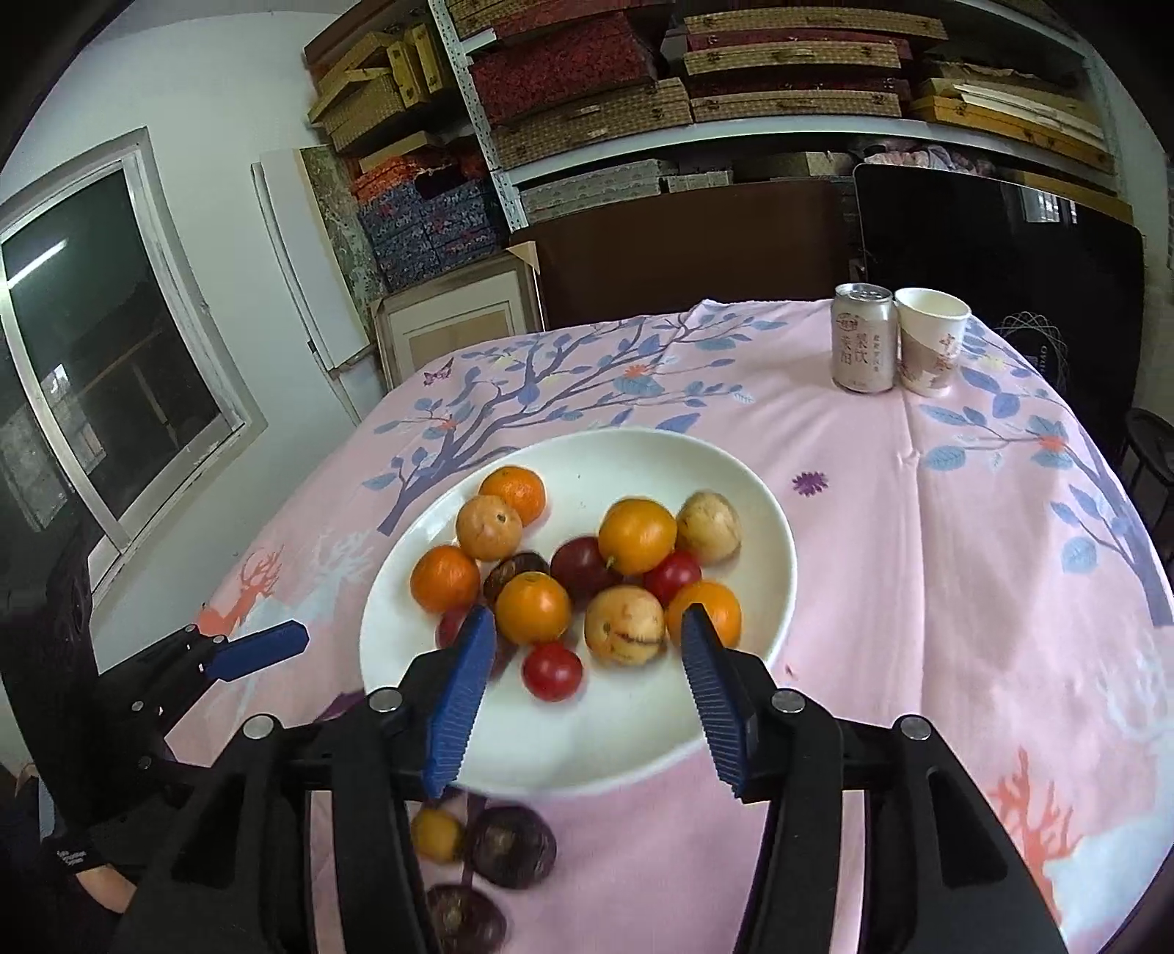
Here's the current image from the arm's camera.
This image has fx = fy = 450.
Question: checking depth order, the drink can located at [862, 310] or the red tomato located at [552, 671] nearer the camera?
Answer: The red tomato.

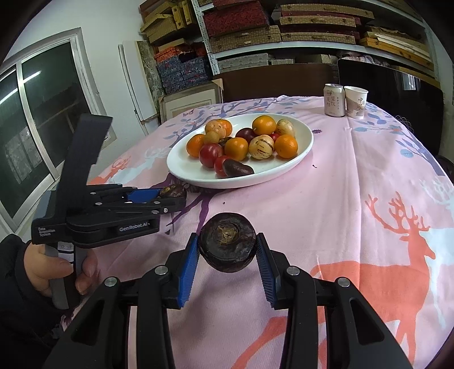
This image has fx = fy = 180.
Question: checking depth order, the dark fruit located at [226, 242] or the white plate located at [185, 167] nearer the camera?
Answer: The dark fruit.

